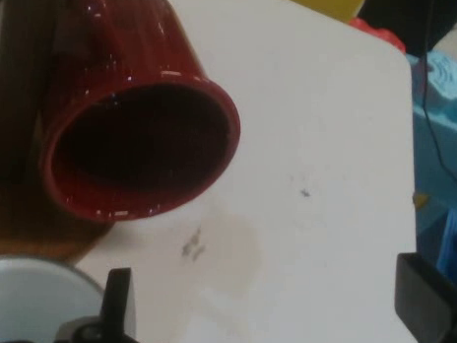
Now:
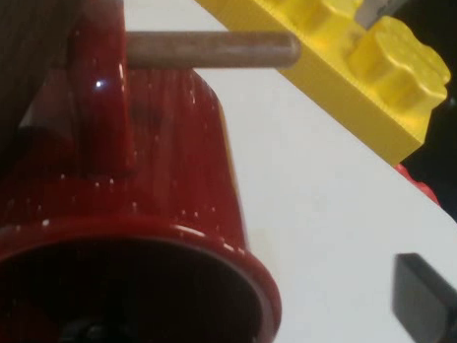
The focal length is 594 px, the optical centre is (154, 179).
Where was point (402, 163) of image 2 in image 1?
[358, 16]
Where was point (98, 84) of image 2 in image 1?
[89, 8]
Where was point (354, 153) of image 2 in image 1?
[297, 16]
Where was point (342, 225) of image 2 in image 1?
[299, 74]
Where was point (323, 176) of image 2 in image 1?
[276, 42]
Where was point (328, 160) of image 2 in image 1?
[277, 28]
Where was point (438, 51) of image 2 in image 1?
out of view
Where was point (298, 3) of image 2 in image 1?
out of view
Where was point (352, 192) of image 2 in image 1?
[302, 47]
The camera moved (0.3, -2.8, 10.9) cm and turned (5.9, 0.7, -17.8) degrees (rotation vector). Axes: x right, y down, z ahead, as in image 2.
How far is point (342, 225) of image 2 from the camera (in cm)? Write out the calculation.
Same point in image 1: (299, 74)
Lens distortion: small
With the camera's turn undone = (299, 74) rotated by (-5.9, -0.7, 17.8) degrees = (306, 183)
Shift in y = 183 - 225 = -42 px
Pixels from centre = 183 - 179 = 4 px
Depth = (focal length * move down - pixels from centre * move ahead) / shift = (594 * (-2.8) - 4 * 10.9) / (-42) = (-1663.2 - 43.6) / (-42) = -1706.8 / (-42) = 40.6 cm
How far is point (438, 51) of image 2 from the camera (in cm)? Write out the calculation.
Same point in image 1: out of view, so can't triangulate
Depth by eye ~ 86.5 cm
